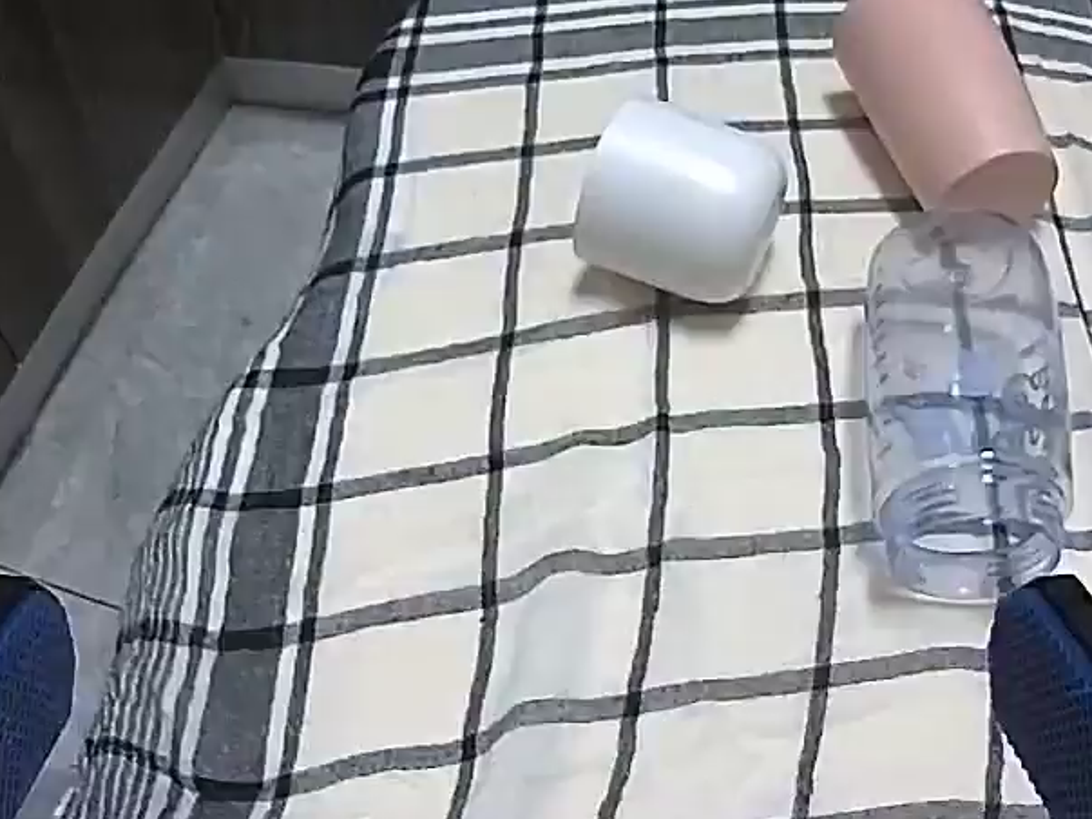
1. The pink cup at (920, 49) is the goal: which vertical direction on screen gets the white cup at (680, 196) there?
up
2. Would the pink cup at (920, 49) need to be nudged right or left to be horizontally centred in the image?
left
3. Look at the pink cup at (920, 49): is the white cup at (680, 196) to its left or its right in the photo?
left
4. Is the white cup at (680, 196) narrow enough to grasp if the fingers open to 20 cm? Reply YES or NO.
YES
